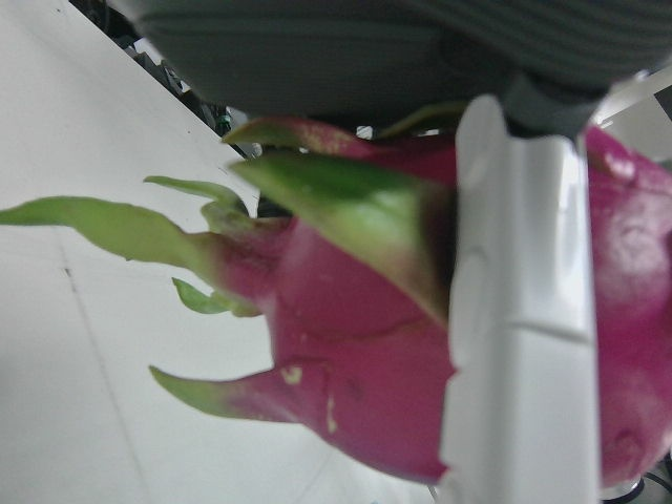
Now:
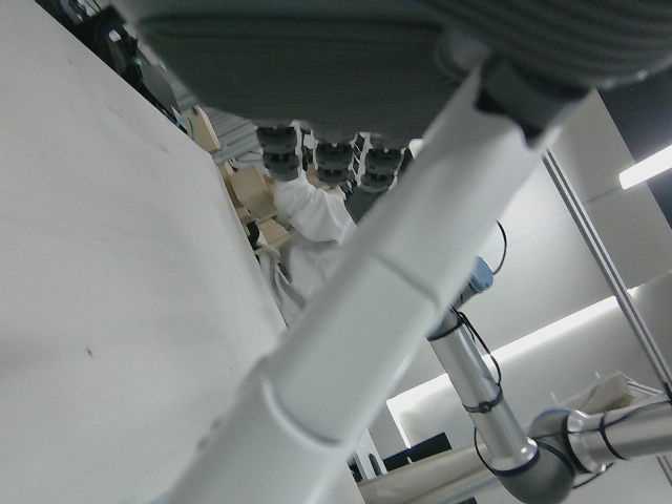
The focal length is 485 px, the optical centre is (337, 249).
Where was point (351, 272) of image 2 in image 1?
moved
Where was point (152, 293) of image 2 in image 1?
hidden
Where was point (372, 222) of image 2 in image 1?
moved
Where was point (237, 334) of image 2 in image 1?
hidden
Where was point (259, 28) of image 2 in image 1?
on the gripper
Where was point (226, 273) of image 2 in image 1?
hidden
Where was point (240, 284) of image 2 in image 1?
hidden
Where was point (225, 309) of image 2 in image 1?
hidden
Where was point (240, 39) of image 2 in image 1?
on the gripper
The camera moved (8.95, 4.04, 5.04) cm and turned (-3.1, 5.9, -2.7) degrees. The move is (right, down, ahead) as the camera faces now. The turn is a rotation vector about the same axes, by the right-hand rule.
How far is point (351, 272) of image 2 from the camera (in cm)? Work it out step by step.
Same point in image 1: it moved, so can't triangulate
Depth ~ 7.8 cm
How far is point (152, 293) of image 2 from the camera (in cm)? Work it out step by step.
Same point in image 1: hidden, so can't triangulate
Depth ~ 63.2 cm
